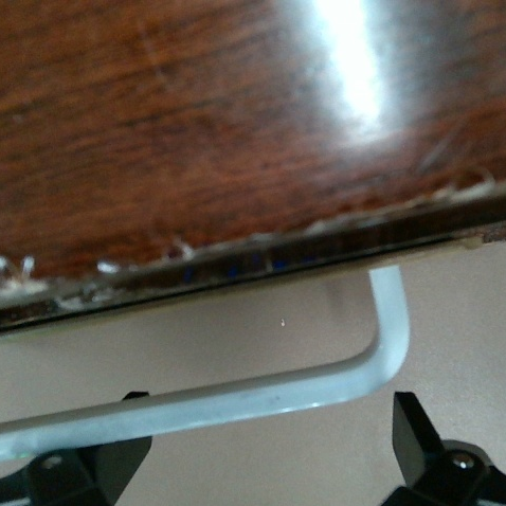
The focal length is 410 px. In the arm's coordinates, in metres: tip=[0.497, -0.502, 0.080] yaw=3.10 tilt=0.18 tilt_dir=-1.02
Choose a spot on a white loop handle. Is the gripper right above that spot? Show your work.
White loop handle: pixel (275, 395)
Spot straight below the gripper: (297, 367)
Offset right in the picture: about 0.012 m (measured parallel to the ground, though from here the point appears left of the landing spot)
Offset up in the picture: about 0.025 m (measured parallel to the ground, though from here the point appears below the landing spot)
Picture right, in the arm's axes = (cos(yaw), sin(yaw)) = (cos(3.10), sin(3.10)) = (-0.999, 0.042)
Picture up, in the arm's axes = (-sin(yaw), cos(yaw)) = (-0.042, -0.999)
Move = offset right * picture right + offset up * picture up = 0.012 * (-0.999, 0.042) + 0.025 * (-0.042, -0.999) = (-0.013, -0.024) m
New position = tip + move = (0.497, -0.502) + (-0.013, -0.024) = (0.484, -0.526) m
Length of the move = sqrt((-0.013)^2 + (-0.024)^2) = 0.027 m
Lined up (within 0.02 m)? 0.027 >= 0.02, so no
